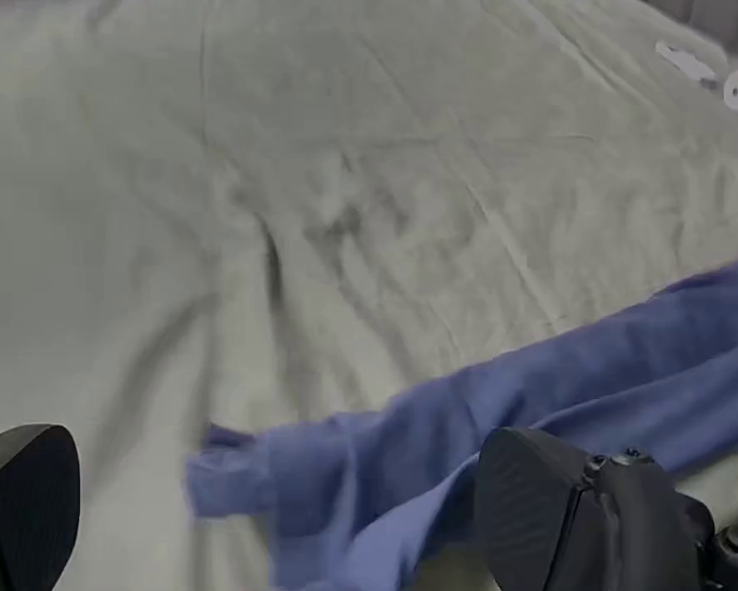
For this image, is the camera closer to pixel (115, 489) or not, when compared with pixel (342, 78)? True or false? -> true
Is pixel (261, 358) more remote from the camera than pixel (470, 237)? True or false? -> false
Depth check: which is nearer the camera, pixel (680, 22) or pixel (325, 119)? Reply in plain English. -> Between pixel (680, 22) and pixel (325, 119), the one closer to the camera is pixel (325, 119).
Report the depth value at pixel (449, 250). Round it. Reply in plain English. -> Measured from the camera, pixel (449, 250) is 13 inches away.
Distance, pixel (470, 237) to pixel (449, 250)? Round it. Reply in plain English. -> Taking depth into account, pixel (470, 237) and pixel (449, 250) are 1 inch apart.
